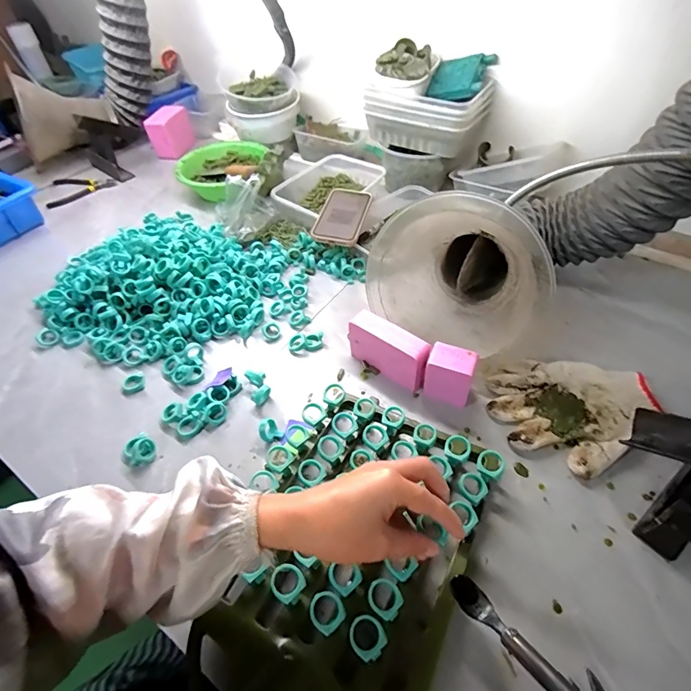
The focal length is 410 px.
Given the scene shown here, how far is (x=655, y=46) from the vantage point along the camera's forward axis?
662 mm

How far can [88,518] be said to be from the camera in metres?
0.29

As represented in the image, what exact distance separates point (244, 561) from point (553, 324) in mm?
530

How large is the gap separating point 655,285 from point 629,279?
1.65 inches

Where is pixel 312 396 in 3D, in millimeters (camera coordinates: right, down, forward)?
(-43, 68, 540)

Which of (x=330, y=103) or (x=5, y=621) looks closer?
(x=5, y=621)

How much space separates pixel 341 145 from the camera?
0.94m

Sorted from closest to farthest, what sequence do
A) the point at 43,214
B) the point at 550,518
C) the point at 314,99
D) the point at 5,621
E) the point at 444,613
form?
the point at 5,621 → the point at 444,613 → the point at 550,518 → the point at 43,214 → the point at 314,99

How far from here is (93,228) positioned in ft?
2.99

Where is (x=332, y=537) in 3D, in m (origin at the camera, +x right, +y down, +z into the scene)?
(-0.009, 0.140, 0.298)

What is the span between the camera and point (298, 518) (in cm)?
29.7

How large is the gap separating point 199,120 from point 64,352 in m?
0.73

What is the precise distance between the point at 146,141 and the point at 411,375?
1044 mm

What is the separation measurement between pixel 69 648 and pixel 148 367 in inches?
13.83

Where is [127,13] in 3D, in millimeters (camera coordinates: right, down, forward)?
(-475, -724, 892)

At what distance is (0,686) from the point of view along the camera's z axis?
247mm

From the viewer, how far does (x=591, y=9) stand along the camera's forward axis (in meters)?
0.67

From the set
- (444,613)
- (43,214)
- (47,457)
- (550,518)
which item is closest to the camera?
(444,613)

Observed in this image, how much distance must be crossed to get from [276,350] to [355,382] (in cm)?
13.2

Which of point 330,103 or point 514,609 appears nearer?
point 514,609

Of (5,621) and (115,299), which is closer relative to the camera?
(5,621)

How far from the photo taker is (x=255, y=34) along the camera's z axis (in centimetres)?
114.9

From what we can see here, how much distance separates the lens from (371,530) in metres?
0.30
